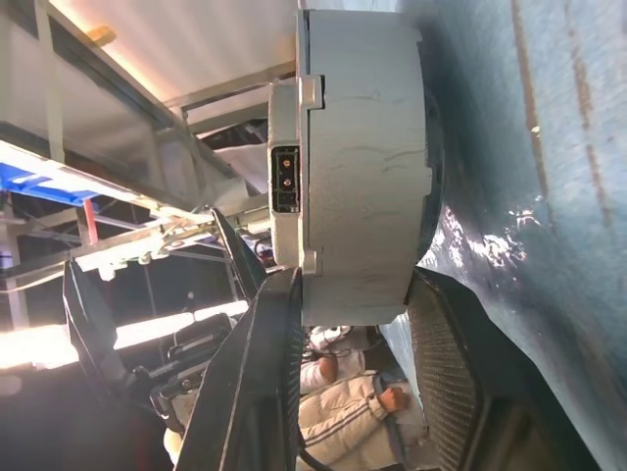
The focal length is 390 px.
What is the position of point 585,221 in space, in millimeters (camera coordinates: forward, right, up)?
(65, 47, 3)

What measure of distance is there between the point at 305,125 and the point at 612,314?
0.066 meters

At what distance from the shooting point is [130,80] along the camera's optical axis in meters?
0.883

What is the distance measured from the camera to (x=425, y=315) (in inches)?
3.43

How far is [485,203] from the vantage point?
0.318 ft

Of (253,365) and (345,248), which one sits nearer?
(253,365)

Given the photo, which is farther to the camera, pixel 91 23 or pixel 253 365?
pixel 91 23

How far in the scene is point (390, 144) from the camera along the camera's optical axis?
80mm

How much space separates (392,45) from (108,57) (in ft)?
2.992

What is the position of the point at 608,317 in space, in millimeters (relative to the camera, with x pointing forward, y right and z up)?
(66, 52, -14)

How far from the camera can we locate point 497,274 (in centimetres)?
10.4

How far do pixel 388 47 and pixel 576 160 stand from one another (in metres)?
0.046

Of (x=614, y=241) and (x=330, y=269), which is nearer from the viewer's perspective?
(x=614, y=241)

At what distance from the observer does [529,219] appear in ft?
0.262

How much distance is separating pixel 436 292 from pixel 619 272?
0.032 metres

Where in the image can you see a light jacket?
[343,406]

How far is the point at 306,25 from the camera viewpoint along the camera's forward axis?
0.090m

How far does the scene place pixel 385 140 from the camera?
8.0 cm
